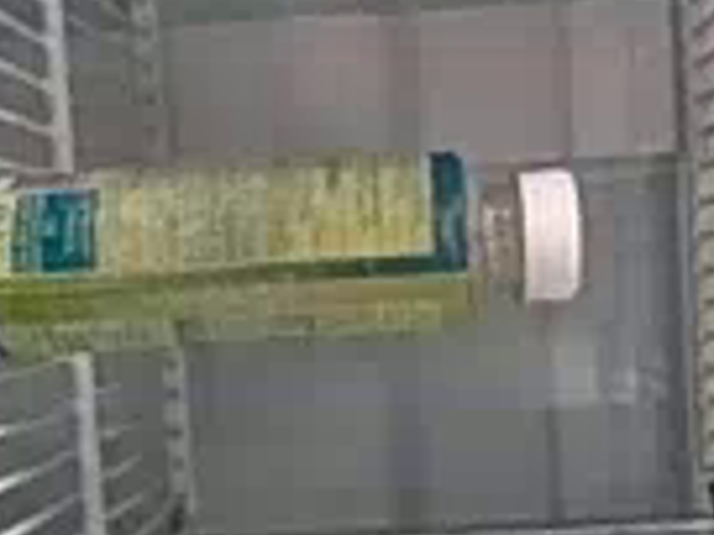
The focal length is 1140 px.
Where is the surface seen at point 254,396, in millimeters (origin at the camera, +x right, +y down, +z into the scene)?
(-55, 71, 625)

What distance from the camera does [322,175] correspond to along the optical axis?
0.333 metres

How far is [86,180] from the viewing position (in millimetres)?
342

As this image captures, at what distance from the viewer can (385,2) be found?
616 mm

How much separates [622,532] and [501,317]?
0.434 ft

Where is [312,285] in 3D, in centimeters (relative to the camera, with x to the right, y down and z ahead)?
(-1.2, 0.6, 32.7)

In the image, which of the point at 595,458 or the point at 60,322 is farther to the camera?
the point at 595,458

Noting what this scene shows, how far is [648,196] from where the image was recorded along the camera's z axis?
609 millimetres

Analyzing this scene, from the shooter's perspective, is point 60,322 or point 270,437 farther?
point 270,437

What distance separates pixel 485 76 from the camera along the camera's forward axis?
0.597 metres

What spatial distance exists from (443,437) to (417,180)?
0.316 m

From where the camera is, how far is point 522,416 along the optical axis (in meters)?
0.618

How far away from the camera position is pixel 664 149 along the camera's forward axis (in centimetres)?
59.0

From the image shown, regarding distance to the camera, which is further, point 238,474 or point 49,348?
point 238,474

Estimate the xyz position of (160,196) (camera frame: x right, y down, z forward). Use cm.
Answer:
(-5.6, -2.0, 33.3)

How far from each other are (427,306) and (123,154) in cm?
31.3

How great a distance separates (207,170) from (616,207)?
0.326 metres

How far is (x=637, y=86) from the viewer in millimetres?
591

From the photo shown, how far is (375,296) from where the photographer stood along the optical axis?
328 mm
